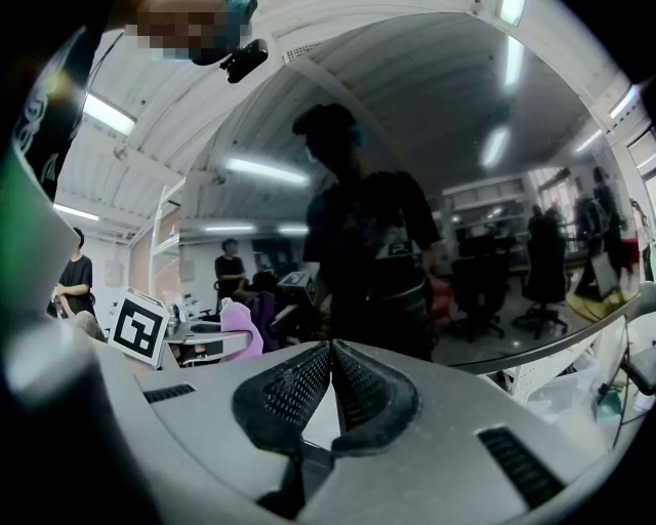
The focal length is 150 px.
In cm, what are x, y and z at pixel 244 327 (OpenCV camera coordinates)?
(-13.4, 9.7, 20.6)

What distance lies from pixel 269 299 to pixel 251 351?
87mm

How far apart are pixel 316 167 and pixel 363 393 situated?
2.748m

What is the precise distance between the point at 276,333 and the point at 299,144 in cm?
227.1

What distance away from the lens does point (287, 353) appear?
0.278 feet

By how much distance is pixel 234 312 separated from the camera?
19.7 centimetres

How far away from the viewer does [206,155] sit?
1462 mm

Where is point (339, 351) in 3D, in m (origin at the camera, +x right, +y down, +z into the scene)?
(0.005, 0.059, 0.097)

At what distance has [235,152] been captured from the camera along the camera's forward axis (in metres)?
1.572

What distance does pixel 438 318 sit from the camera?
1.792 metres

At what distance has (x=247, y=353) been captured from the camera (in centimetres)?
20.3

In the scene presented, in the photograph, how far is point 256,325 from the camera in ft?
0.751

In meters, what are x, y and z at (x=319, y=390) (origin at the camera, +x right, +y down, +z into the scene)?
(-0.009, 0.084, 0.086)

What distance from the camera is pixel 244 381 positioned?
5.2cm

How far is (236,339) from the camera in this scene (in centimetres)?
18.7

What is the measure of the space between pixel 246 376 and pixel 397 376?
69 millimetres

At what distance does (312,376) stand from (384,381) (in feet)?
0.152
